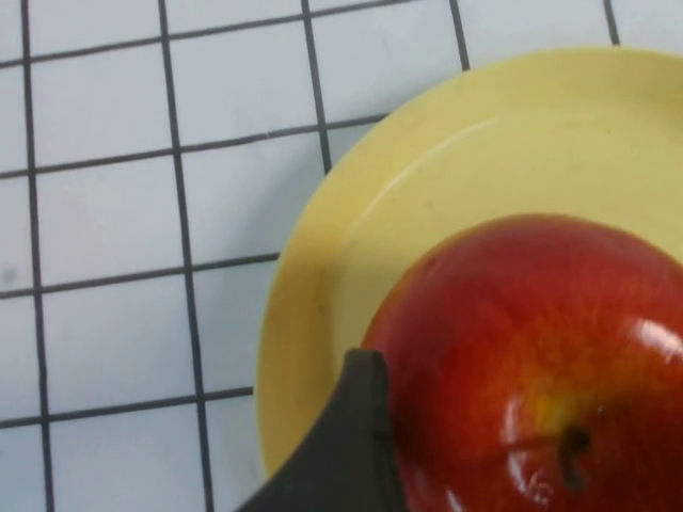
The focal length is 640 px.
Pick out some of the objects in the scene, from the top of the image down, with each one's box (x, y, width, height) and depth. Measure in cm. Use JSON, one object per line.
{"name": "yellow plate", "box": [257, 49, 426, 425], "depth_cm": 19.6}
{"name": "red apple", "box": [364, 214, 319, 298], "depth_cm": 10.9}

